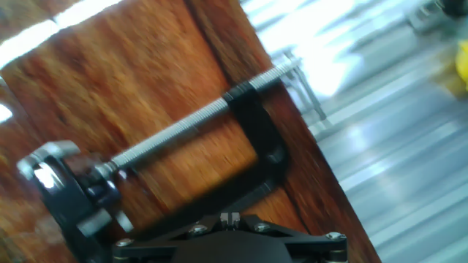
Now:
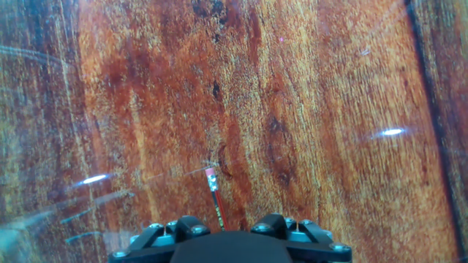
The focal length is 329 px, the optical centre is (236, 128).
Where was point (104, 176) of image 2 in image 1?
out of view
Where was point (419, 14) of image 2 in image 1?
out of view
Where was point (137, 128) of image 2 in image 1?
out of view
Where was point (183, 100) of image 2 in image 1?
out of view
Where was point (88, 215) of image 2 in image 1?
out of view
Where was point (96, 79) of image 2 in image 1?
out of view
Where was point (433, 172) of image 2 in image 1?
[183, 18]
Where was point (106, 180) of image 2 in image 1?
out of view
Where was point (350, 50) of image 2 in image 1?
out of view
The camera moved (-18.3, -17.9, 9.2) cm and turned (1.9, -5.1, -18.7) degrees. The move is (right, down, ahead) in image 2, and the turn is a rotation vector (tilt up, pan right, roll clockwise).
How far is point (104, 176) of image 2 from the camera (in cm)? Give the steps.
Same point in image 1: out of view, so can't triangulate
Depth: about 35.5 cm
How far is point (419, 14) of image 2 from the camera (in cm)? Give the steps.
Same point in image 1: out of view, so can't triangulate
Depth: about 33.9 cm
